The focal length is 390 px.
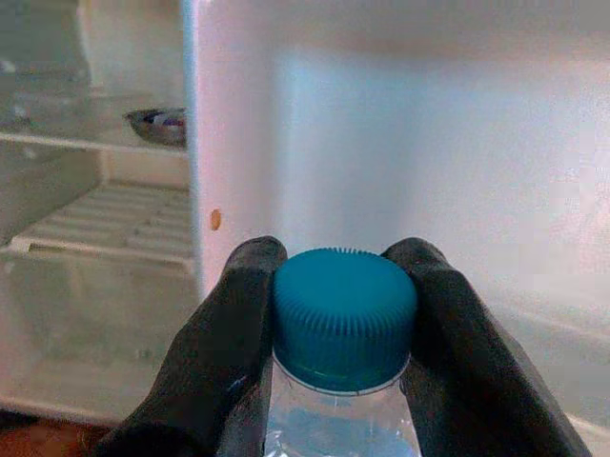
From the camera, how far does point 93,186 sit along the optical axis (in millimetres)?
753

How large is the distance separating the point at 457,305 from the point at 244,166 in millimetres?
202

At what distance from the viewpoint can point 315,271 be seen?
0.254 feet

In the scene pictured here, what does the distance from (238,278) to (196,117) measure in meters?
0.162

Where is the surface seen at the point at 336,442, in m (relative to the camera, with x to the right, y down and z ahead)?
(0.007, 0.047, 0.083)

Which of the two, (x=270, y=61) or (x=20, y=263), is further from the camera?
(x=20, y=263)

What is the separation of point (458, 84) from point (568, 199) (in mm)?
82

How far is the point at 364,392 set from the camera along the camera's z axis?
0.071 metres

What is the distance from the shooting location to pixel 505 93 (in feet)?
0.615

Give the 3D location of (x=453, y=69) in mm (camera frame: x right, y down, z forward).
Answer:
(74, -78, 190)

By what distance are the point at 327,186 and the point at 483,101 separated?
4.10 inches

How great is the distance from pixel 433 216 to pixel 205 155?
13.9 cm

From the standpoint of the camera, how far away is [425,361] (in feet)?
0.224

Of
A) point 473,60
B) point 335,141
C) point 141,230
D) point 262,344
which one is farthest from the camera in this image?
point 141,230

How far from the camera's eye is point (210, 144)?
22.3cm

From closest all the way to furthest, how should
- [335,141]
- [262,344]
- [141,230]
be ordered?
[262,344], [335,141], [141,230]

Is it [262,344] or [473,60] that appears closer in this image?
[262,344]

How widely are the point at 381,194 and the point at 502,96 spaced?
0.084 m

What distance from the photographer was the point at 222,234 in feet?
0.836

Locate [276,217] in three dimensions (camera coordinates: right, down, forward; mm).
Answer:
(-20, -6, 283)

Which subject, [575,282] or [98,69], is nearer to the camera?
[575,282]

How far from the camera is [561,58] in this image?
17.0cm

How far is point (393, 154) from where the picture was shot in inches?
8.86
